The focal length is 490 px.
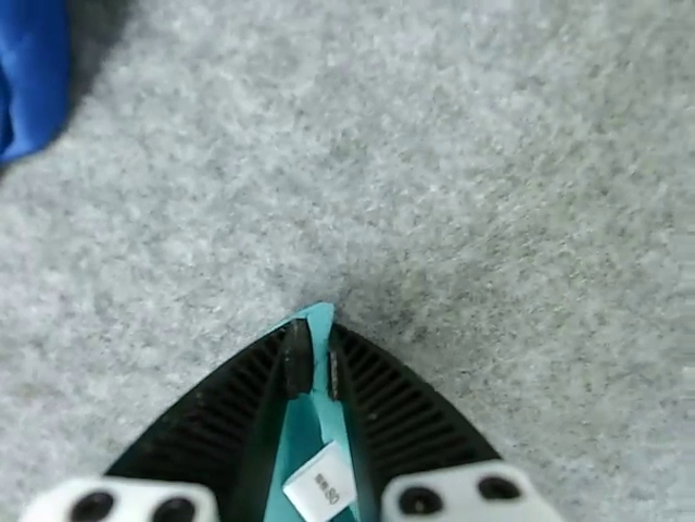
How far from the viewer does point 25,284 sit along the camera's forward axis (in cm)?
11.9

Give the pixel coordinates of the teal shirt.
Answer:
(307, 419)

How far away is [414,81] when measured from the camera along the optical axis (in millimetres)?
109

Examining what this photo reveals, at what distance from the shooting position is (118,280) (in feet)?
0.394

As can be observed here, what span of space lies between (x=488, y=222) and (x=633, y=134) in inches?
1.49

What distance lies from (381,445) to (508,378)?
6.5 centimetres

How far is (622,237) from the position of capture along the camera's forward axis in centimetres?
12.5

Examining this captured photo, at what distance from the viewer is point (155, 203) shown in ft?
0.375

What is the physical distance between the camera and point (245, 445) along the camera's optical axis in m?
0.087

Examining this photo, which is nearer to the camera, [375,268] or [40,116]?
[40,116]

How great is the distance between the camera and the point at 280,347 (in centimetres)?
11.5

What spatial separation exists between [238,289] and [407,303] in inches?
1.72

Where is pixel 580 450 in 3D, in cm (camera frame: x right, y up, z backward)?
(7.4, -5.8, -14.8)

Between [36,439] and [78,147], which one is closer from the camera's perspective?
[78,147]

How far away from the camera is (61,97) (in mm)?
101

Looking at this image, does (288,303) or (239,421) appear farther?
(288,303)

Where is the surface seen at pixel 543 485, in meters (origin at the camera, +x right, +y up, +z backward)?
(0.064, -0.070, -0.151)

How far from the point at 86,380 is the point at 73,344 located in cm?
1.1
